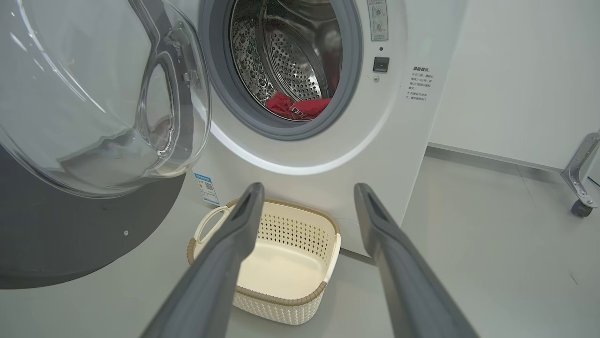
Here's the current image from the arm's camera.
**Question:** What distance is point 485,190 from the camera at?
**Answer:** 77.3 cm.

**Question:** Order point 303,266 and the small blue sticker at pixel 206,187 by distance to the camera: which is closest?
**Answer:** Point 303,266.

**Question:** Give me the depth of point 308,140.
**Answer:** 45.5 cm.

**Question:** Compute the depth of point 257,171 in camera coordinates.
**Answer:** 53.7 cm.

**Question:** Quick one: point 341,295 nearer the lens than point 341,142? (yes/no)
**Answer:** No.

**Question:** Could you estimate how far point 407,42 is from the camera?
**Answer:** 29.2 cm.

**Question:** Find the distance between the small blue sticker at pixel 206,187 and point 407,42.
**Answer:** 59.1 cm.

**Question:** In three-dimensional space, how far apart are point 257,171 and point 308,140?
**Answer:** 15.6 cm.

